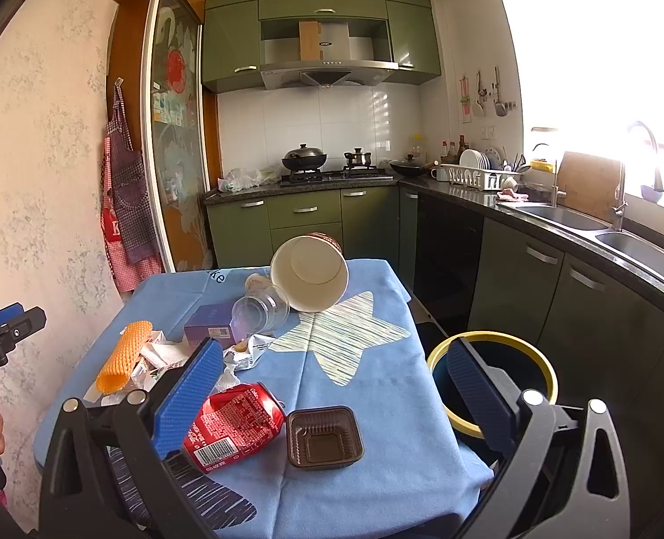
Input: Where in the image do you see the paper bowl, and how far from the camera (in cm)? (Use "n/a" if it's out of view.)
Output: x=311, y=274, 48.9 centimeters
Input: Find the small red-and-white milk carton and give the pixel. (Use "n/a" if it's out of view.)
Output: n/a
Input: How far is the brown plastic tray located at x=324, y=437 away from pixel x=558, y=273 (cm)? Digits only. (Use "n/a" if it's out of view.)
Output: 73.2
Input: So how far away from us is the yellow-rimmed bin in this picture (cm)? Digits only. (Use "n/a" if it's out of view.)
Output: 33.0
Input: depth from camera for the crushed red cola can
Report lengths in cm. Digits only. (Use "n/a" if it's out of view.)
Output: 21.6
